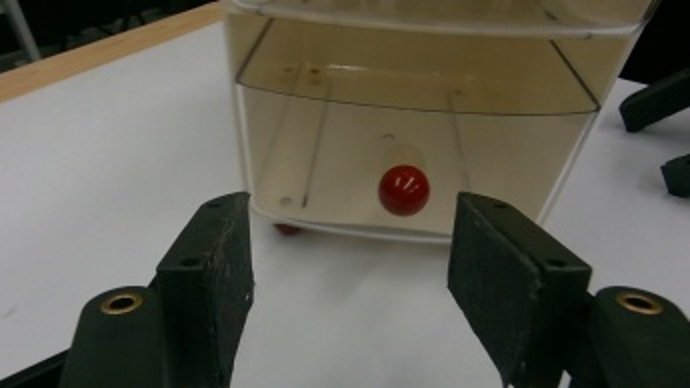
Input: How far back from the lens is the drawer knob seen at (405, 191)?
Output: about 6 inches
